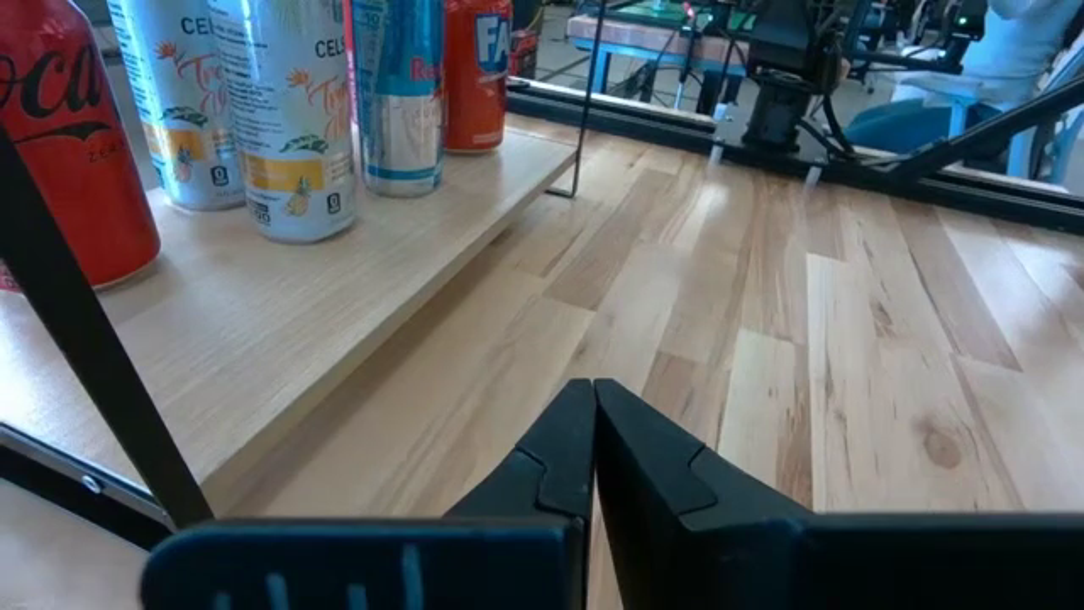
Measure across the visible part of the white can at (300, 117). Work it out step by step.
Physical size ≈ 5.3 cm
Edges: (234, 123), (349, 113)
Size in the image = sqrt((349 - 234)^2 + (123 - 113)^2) = 115 px
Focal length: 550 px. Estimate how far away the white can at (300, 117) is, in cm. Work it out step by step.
Distance = focal length * physical size / size in the image = 550 * 5.3 / 115 = 25.3 cm
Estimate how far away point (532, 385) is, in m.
0.29
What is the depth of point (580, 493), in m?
0.06
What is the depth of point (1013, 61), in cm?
142.2
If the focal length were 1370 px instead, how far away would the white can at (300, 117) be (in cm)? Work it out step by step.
Distance = focal length * physical size / size in the image = 1370 * 5.3 / 115 = 63.1 cm
